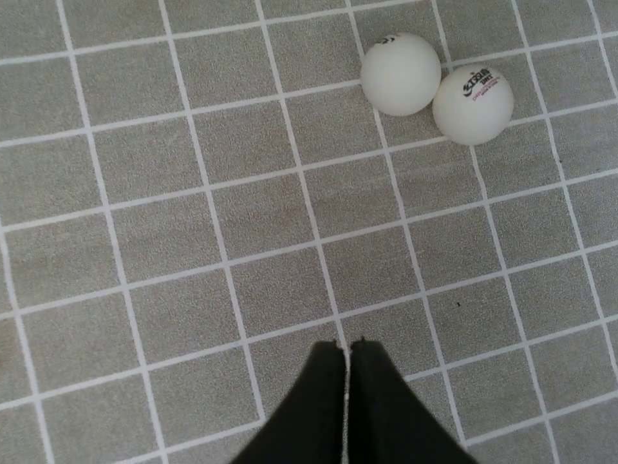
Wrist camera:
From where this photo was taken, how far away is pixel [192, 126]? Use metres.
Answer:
0.294 m
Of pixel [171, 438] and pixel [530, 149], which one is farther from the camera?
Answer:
Pixel [530, 149]
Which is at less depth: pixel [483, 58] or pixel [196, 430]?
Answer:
Pixel [196, 430]
